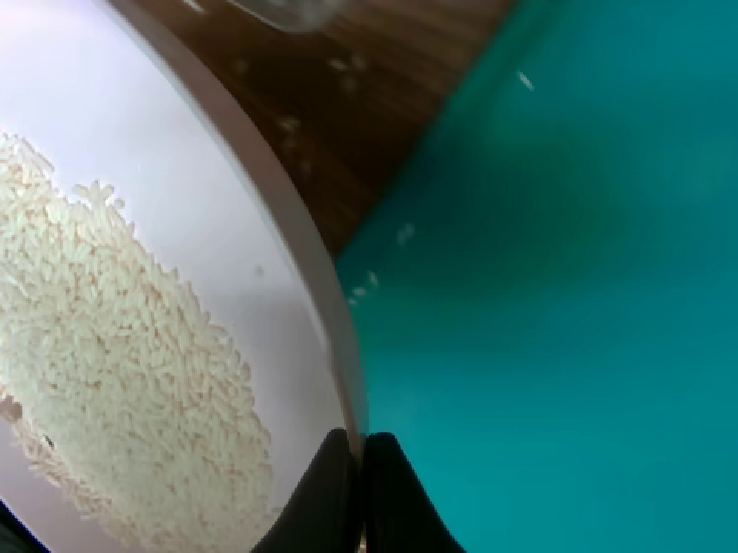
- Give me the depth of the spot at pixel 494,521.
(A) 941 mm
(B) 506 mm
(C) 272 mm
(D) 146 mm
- C
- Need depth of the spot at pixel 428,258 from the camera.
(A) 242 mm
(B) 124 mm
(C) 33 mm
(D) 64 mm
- A
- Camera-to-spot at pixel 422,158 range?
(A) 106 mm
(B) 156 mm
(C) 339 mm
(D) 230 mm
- D
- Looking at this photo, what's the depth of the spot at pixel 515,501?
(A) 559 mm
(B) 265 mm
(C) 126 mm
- B
